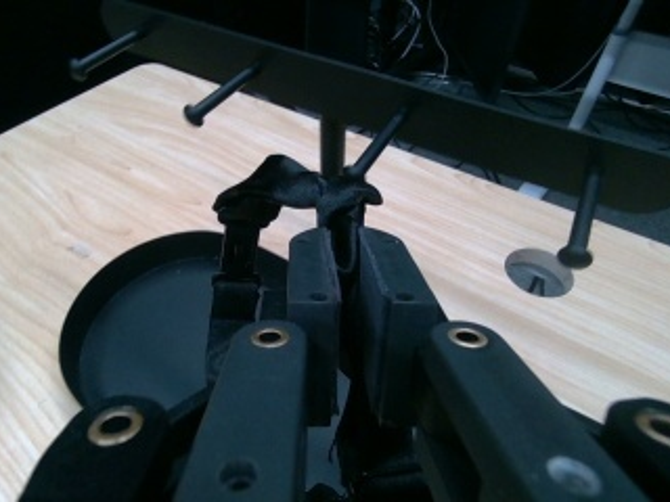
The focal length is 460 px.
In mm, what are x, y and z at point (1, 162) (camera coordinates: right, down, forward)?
(-346, -92, 446)

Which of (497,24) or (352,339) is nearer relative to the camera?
(352,339)

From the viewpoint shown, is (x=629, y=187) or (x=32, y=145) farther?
(x=32, y=145)

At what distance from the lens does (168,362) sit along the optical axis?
0.295 metres

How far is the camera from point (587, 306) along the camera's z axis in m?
0.337

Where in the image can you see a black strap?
[281,189]

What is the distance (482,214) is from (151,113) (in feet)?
1.235

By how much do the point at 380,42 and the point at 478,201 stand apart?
4.829ft

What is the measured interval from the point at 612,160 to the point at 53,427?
315mm

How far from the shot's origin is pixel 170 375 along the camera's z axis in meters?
0.289

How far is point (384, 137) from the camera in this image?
157mm

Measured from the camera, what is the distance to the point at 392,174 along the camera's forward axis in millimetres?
437

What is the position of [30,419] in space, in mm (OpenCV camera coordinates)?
(-189, 105, 269)

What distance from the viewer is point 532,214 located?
1.318 ft

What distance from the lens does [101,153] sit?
18.00 inches

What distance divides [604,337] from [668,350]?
3.9cm

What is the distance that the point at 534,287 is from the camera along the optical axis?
1.154 feet

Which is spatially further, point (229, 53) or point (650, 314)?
point (650, 314)
